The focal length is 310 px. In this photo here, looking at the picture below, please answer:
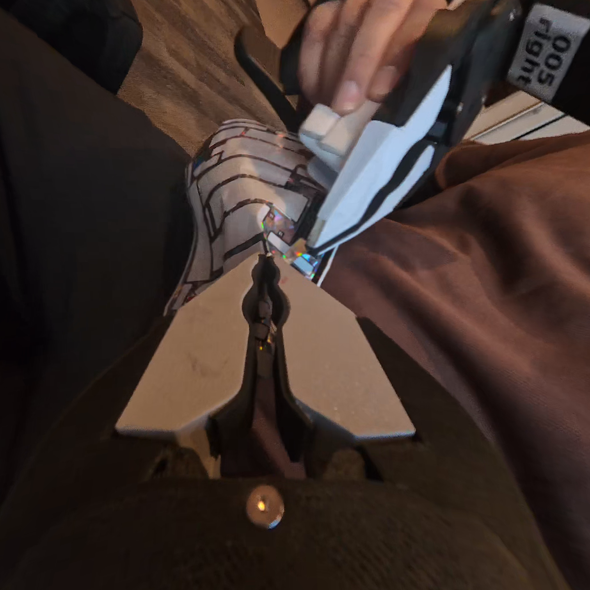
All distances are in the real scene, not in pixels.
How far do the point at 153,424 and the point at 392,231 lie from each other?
0.223m

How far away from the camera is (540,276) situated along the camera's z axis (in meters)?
0.205

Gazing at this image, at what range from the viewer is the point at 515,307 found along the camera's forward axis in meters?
0.200

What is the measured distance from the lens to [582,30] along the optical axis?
6.07 inches

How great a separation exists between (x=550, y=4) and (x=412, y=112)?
9.2 cm

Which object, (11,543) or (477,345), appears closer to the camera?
(11,543)

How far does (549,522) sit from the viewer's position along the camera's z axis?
14.9cm

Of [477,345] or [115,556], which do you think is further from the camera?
[477,345]

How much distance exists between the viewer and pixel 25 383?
0.172m

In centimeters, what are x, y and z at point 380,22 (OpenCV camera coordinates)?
(4.1, -13.5, 15.7)

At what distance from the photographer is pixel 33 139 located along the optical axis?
0.641ft

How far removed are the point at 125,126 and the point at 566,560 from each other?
384 mm

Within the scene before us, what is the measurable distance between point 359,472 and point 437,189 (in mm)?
359

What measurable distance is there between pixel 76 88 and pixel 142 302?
0.607 feet

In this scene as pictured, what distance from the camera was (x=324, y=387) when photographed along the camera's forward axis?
7.5cm

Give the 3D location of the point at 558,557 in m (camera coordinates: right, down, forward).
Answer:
(0.109, 0.111, 0.147)

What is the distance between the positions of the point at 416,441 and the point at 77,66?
2.741 feet

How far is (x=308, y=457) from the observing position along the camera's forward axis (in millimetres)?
77

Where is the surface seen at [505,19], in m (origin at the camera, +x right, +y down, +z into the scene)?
(0.102, -0.135, 0.161)

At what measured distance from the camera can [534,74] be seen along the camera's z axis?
7.09 inches
